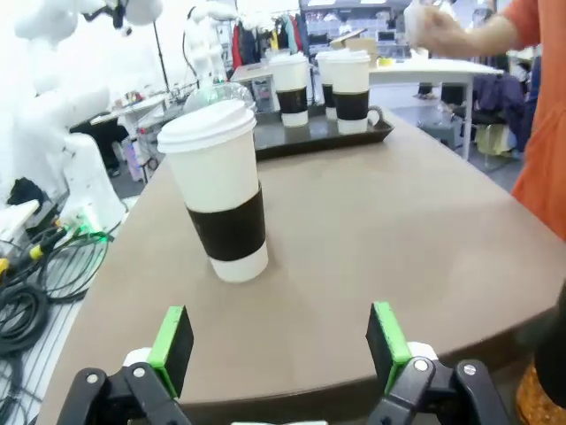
Question: For this image, determine the depth of pixel (164,240).
A: 16.6 inches
B: 10.4 inches
C: 26.7 inches
Answer: A

Question: Report the point-to-point distance between pixel (391,38) and pixel (164,240).
A: 334.1 inches
B: 233.7 inches
Answer: B

Question: Give me the range from the camera to pixel (16,150).
A: 118.0 inches
B: 233.4 inches
C: 165.9 inches
D: 83.9 inches
Answer: D

Question: Is pixel (391,38) in front of pixel (233,350), as seen from the camera?
A: No
B: Yes
Answer: A

Question: Looking at this photo, what's the depth of pixel (85,375)?
A: 3.2 inches
B: 6.2 inches
Answer: A

Question: Compare the depth of pixel (437,185) and pixel (43,161); which is closer to the camera?
A: pixel (437,185)
B: pixel (43,161)
Answer: A

